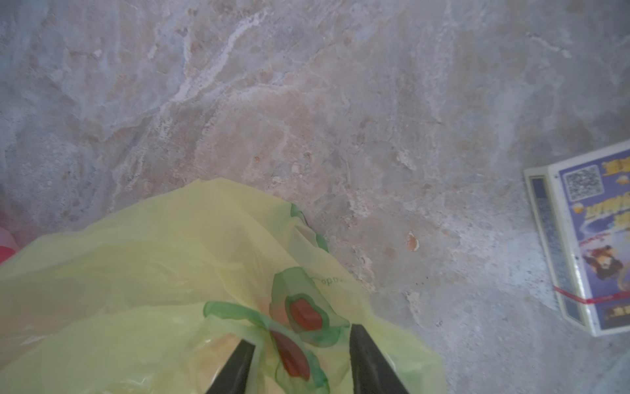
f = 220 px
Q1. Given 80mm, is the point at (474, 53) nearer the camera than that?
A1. No

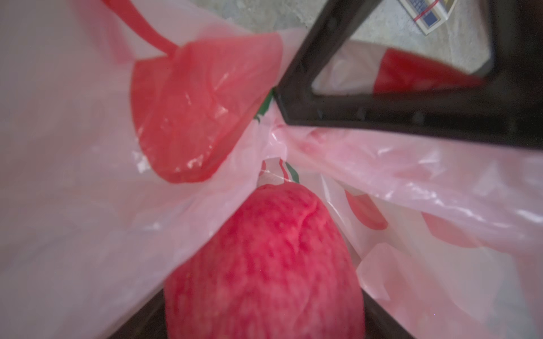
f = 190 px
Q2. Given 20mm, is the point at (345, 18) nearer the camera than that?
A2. No

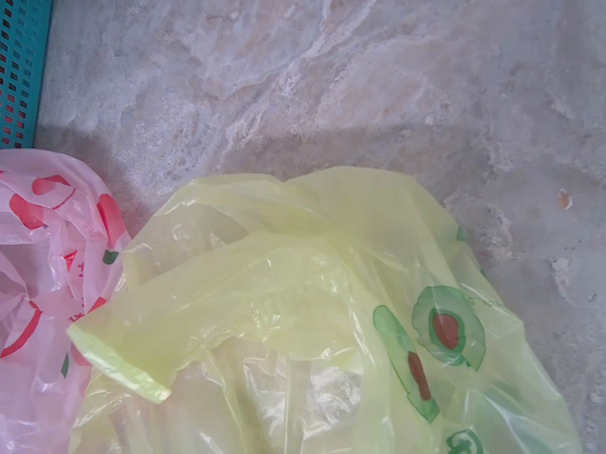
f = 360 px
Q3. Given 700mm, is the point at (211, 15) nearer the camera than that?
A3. Yes

